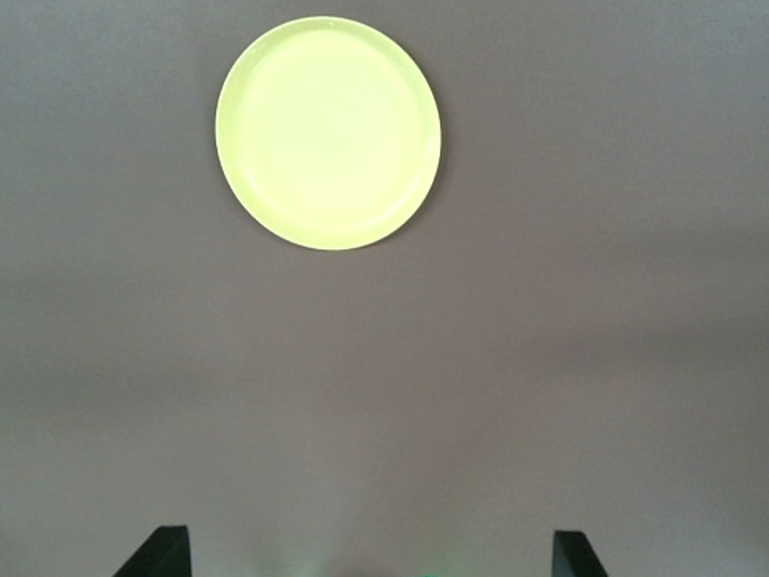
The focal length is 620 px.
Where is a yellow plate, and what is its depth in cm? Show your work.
Location: (328, 116)
Edges: (328, 18), (328, 248)
Size in pixels = 248 - 18 = 230 px
Actual size ≈ 18.5 cm
Depth = focal length × actual size / size in pixels = 620 × 18.5 / 230 = 49.9 cm
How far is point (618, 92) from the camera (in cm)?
50.8
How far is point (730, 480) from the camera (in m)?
0.638
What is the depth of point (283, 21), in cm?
49.0
